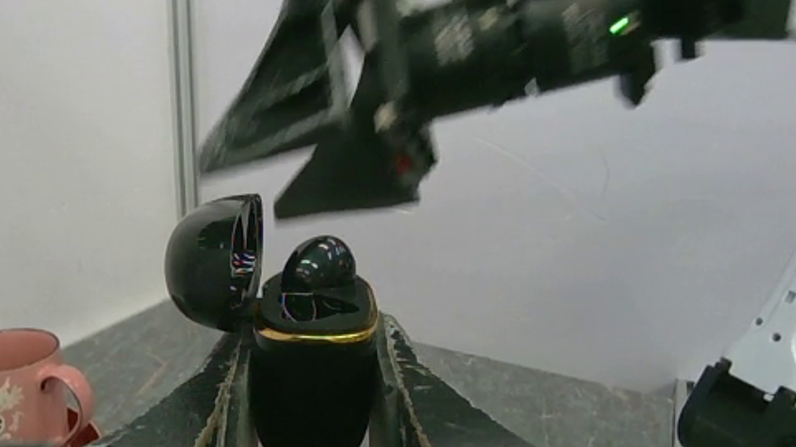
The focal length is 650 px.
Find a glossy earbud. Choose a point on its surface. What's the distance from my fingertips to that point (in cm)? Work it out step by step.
Where the fingertips would meet: at (320, 332), depth ≈ 14.9 cm
Glossy earbud: at (321, 269), depth ≈ 13.1 cm
Ahead = object depth - fingertip depth = 13.1 - 14.9 = -1.8 cm
Right of the fingertips ≈ 0.1 cm
Down from the fingertips ≈ -1.5 cm
Total distance = sqrt(ahead^2 + right^2 + down^2) = sqrt((-1.8)^2 + 0.1^2 + (-1.5)^2) = 2.3 cm
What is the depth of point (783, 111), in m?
0.663
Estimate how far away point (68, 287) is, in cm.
87.6
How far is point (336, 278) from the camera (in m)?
0.132
